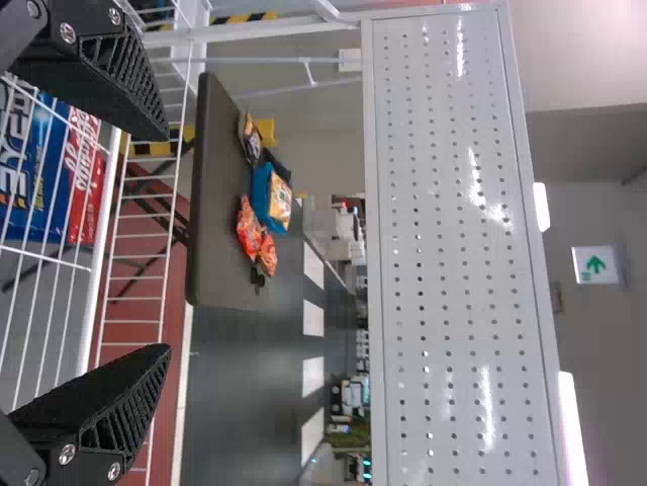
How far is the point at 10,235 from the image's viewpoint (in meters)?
0.438

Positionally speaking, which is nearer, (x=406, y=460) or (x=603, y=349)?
(x=406, y=460)

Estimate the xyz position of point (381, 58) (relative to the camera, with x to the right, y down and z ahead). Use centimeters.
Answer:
(6.9, -23.6, 51.1)

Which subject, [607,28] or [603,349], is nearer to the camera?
[607,28]

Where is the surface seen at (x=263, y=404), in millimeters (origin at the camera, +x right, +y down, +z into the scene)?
(-665, 1686, 4081)

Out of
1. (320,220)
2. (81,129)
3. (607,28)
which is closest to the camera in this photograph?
(81,129)

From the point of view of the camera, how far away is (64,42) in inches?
3.57

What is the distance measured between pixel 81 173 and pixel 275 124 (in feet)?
4.559

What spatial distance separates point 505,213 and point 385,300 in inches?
6.52

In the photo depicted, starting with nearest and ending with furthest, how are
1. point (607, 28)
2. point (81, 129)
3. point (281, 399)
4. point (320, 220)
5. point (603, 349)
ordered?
point (81, 129) < point (607, 28) < point (603, 349) < point (281, 399) < point (320, 220)

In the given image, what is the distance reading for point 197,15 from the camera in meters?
1.791

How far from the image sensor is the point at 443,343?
0.415 m

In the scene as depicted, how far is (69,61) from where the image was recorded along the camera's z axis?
0.097 metres

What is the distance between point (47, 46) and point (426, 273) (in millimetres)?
395

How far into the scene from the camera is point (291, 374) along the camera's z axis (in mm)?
5159

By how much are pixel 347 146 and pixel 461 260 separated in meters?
1.546

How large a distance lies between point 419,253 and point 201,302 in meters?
0.882

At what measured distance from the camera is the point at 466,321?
0.417 metres

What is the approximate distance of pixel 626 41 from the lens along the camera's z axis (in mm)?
1604

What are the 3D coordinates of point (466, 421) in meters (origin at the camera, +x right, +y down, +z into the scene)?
(0.137, 0.179, 0.391)

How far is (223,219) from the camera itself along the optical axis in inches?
52.84

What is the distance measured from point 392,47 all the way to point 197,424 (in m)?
2.922

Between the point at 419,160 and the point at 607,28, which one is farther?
the point at 607,28
